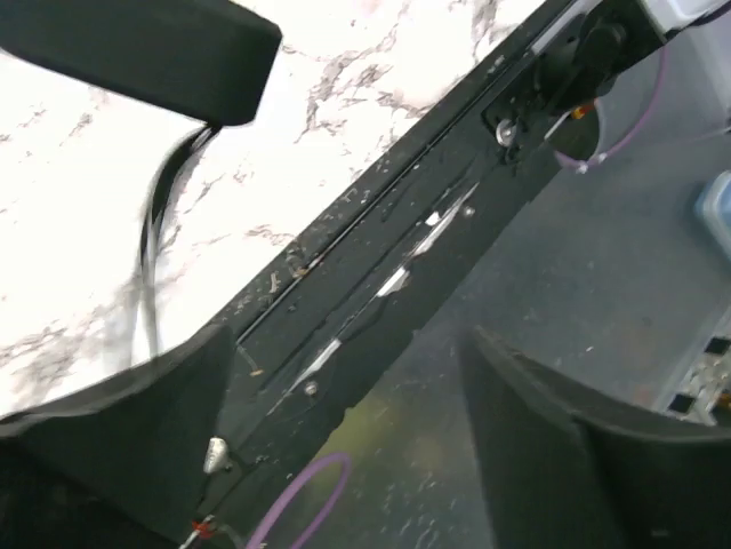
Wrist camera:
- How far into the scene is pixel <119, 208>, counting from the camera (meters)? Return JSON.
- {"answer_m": 0.341}
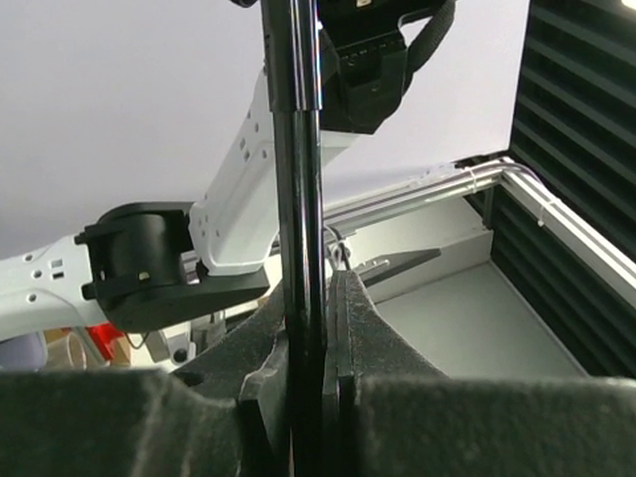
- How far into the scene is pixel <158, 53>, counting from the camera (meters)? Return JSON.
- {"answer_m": 0.616}
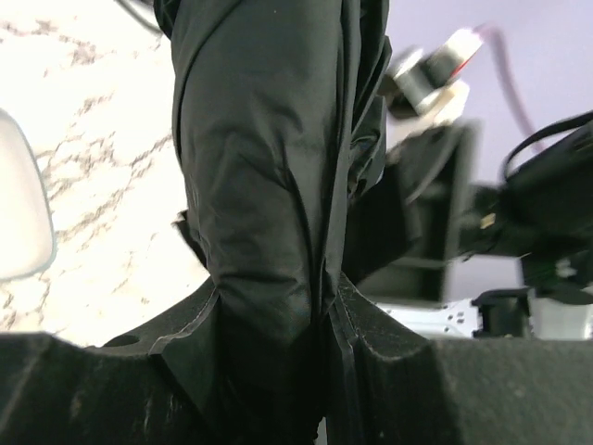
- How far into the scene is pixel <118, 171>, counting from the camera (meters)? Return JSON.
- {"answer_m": 0.504}
